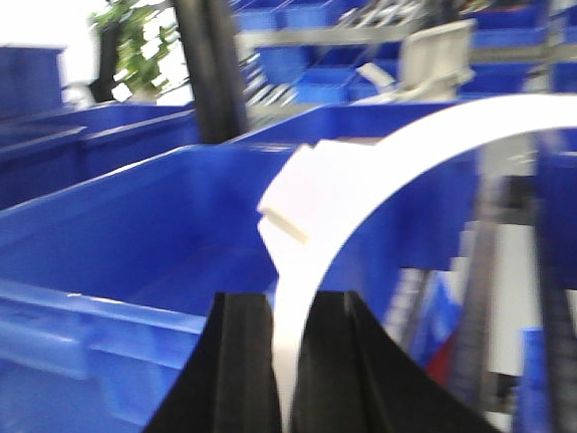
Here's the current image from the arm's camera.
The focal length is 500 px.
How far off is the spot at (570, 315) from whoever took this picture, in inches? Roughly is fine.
19 inches.
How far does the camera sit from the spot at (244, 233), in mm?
719 millimeters.
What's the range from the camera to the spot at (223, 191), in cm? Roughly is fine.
71 centimeters.
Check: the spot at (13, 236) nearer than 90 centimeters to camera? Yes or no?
Yes.
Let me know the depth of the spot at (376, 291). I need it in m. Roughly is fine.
0.53 meters.
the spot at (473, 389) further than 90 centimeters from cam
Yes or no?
No.
